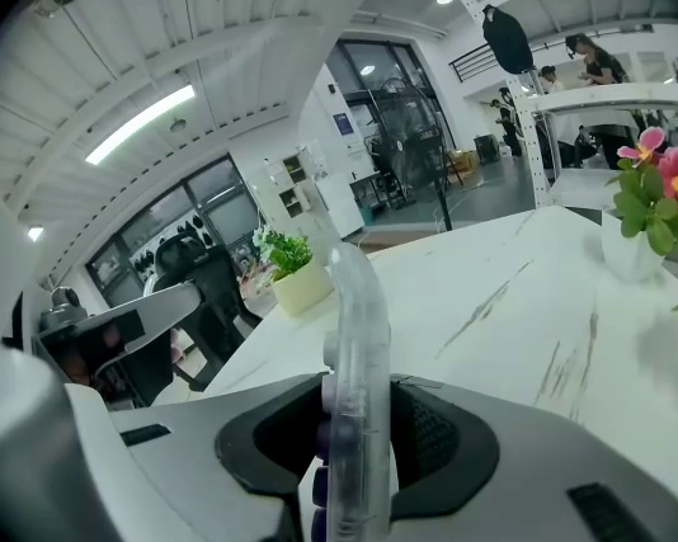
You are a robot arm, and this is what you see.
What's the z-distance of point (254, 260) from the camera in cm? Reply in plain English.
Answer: Along the camera's viewing axis, point (254, 260) is 336.4 cm out.
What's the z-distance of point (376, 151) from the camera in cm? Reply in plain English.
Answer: Along the camera's viewing axis, point (376, 151) is 350.2 cm out.
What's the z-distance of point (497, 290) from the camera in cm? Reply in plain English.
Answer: Along the camera's viewing axis, point (497, 290) is 18.4 cm out.
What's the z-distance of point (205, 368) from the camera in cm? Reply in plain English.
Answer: Along the camera's viewing axis, point (205, 368) is 101.4 cm out.
